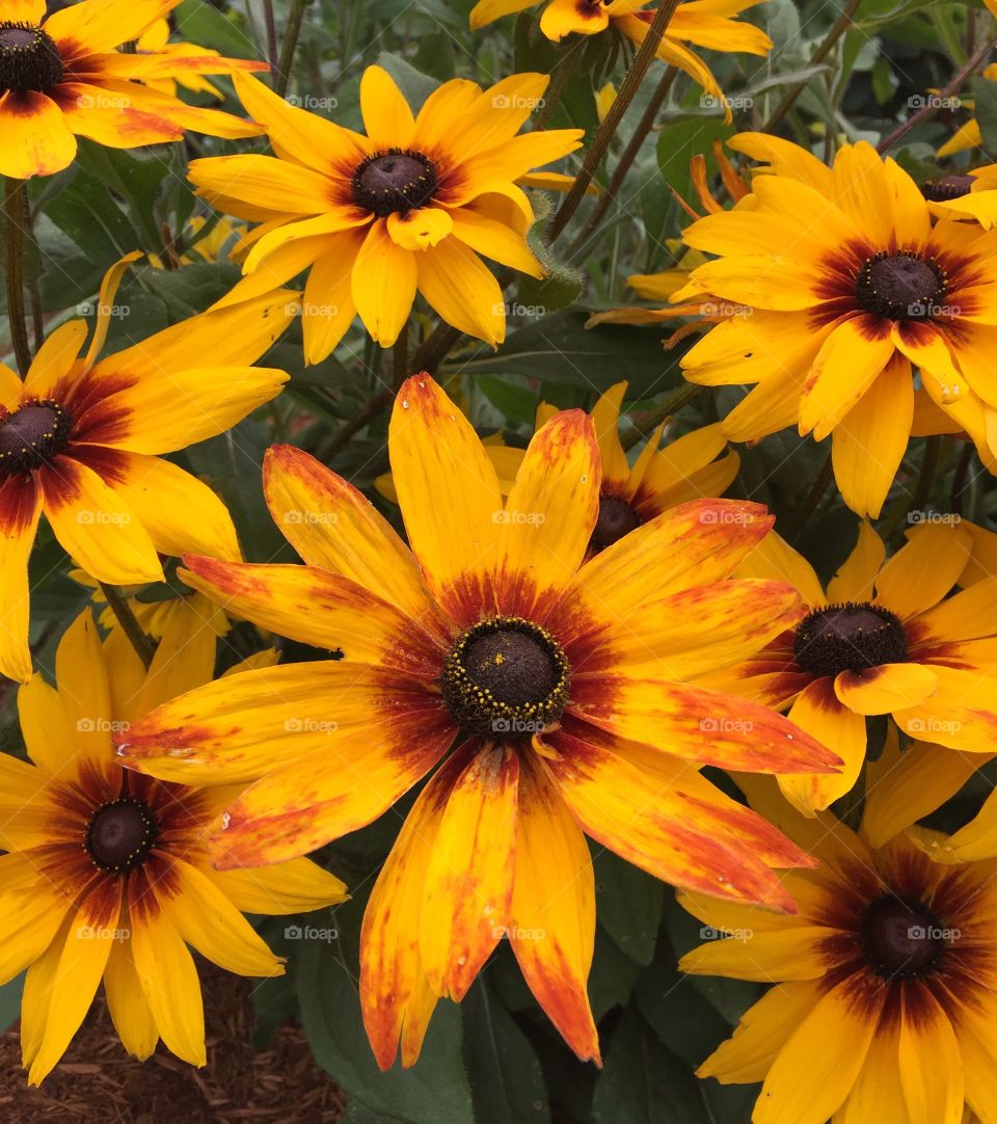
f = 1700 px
1. how far away is the flower with drooping petal at pixel (492,706) from the camera in this shot
(A) 297 mm (B) 211 mm
(A) 297 mm
2. How far into the scene is the yellow petal at pixel (468,874), counting from the camera?
(A) 156 mm (B) 281 mm (C) 87 mm
(B) 281 mm
3. What's the length of the vector from the flower with drooping petal at pixel (492,706) to the yellow petal at pixel (468,874)?
(A) 65 mm (B) 31 mm (C) 289 mm (D) 137 mm
(B) 31 mm
